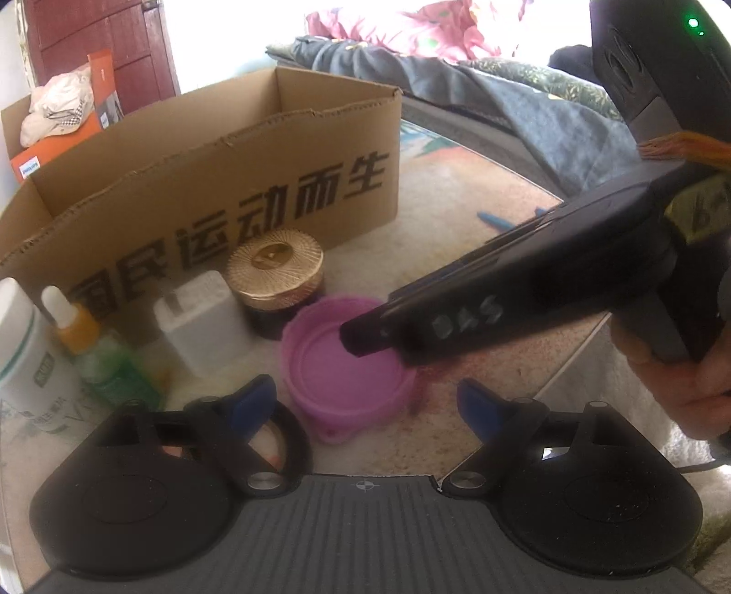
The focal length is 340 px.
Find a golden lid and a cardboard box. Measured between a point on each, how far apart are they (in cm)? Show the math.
Golden lid: pixel (275, 271), depth ≈ 17.6 cm
Cardboard box: pixel (265, 149), depth ≈ 16.7 cm
Difference across the image ≈ 6.6 cm
Depth difference = 17.6 - 16.7 = 0.9 cm
Straight-line distance = √(difference across the image² + depth difference²) = √(6.6² + 0.9²) = 6.7 cm
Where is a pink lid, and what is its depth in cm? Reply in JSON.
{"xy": [346, 392], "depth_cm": 15.5}
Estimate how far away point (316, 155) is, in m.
0.190
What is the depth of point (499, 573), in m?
0.035
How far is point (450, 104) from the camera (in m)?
0.462
